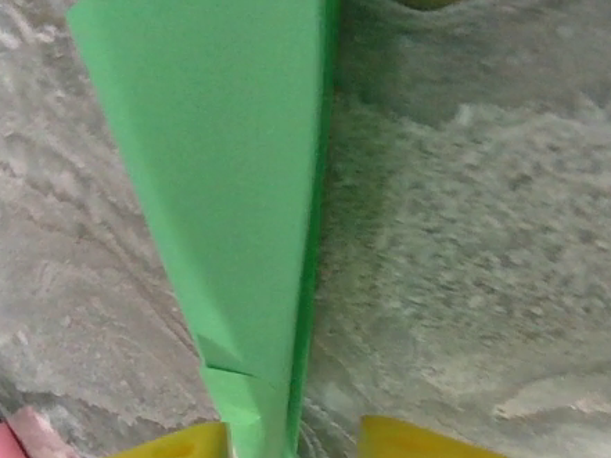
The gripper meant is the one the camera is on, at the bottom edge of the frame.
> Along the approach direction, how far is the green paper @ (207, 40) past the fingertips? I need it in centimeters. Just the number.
4.7
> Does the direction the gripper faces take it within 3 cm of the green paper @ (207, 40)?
No.
